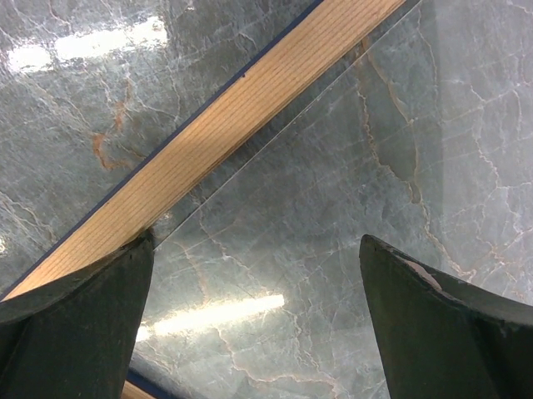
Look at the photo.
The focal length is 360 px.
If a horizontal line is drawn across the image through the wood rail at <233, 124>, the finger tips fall below it.
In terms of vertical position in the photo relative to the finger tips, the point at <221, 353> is further down.
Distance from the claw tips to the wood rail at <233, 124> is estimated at 5 cm.
